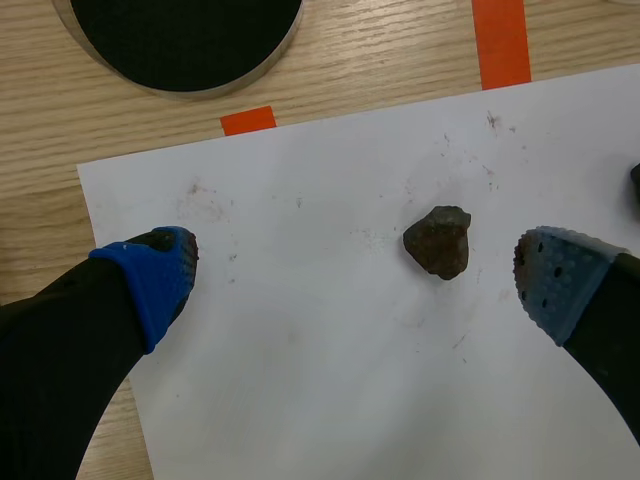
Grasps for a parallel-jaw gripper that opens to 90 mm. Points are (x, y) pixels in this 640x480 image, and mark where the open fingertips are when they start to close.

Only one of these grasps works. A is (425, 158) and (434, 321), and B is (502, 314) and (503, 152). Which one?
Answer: A

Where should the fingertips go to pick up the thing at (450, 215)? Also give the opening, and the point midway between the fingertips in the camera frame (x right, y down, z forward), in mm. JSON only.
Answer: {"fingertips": [[379, 225], [490, 246]], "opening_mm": 46, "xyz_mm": [44, -4, 155]}

